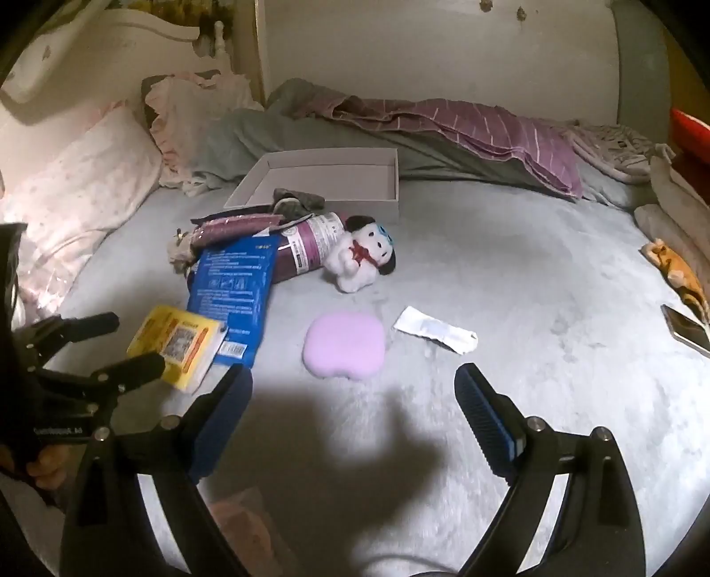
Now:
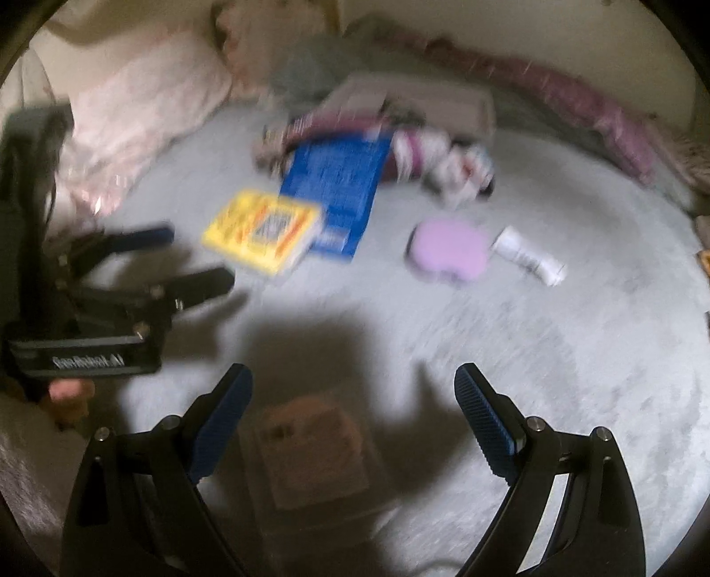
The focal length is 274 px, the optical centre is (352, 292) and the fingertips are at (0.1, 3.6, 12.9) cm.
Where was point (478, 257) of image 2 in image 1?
[375, 347]
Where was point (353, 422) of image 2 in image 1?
[260, 522]
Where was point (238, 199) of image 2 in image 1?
[154, 315]
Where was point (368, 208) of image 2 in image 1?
[263, 315]
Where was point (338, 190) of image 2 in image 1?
[235, 299]
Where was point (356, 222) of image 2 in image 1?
[253, 330]
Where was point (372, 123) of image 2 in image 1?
[263, 225]
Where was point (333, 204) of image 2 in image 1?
[231, 315]
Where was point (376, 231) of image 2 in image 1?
[275, 334]
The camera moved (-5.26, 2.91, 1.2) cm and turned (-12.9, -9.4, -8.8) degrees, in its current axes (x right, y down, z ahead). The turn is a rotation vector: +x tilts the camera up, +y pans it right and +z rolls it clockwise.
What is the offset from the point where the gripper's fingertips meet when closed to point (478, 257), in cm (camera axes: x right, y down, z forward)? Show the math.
In image 1: (375, 347)
Lens distortion: too large to triangulate
Depth by eye: about 19.8 cm
Right of the camera: about 9.9 cm
Down from the camera: about -2.8 cm
Offset = (right, down, depth) - fingertips = (9.9, -2.8, 19.8) - (0.1, 3.6, 12.9) = (9.8, -6.4, 6.9) cm
Between the fingers? no
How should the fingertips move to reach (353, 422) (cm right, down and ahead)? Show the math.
In image 1: (260, 522)
Lens distortion: too large to triangulate
Depth by eye: about 14.6 cm
Right of the camera: about 0.0 cm
Down from the camera: about 7.5 cm
Offset = (right, down, depth) - fingertips = (0.0, 7.5, 14.6) - (0.1, 3.6, 12.9) = (-0.1, 3.9, 1.7) cm
Between the fingers? no
